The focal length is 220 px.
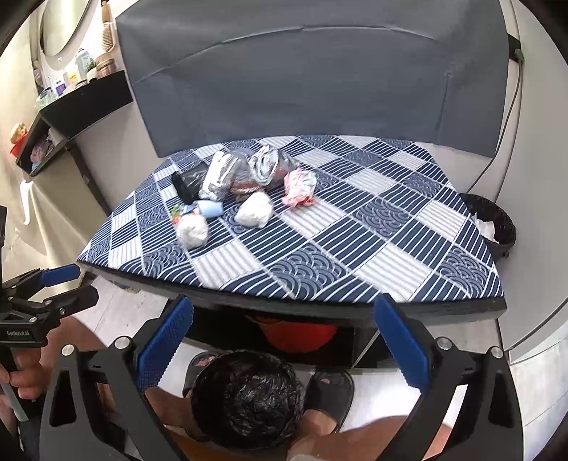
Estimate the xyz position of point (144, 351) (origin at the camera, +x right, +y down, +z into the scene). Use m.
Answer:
(-0.052, 0.045, 0.062)

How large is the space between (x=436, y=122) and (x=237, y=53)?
55.2 cm

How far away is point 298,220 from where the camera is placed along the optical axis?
333mm

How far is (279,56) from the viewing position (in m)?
0.423

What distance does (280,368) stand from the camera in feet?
1.353

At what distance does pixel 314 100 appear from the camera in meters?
0.498

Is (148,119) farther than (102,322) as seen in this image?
No

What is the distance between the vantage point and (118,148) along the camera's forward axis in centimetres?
70.1

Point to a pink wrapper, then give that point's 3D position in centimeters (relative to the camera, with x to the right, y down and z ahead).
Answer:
(299,186), at (2.3, -6.6, 33.0)

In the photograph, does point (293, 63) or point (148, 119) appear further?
point (148, 119)

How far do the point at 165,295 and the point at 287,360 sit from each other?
0.369 metres

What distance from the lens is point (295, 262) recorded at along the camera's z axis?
10.82 inches

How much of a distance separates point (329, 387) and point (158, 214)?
562 millimetres

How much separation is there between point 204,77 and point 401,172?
559 millimetres

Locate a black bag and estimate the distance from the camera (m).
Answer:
(248, 398), 0.453 m

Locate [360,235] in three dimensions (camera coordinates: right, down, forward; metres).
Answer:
(0.104, 0.007, 0.291)

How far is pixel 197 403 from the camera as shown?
1.156ft

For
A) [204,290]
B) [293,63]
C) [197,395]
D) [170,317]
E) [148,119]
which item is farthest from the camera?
[148,119]

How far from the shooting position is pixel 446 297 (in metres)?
0.195

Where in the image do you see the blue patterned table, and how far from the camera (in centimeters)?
(393, 249), 26.7 centimeters
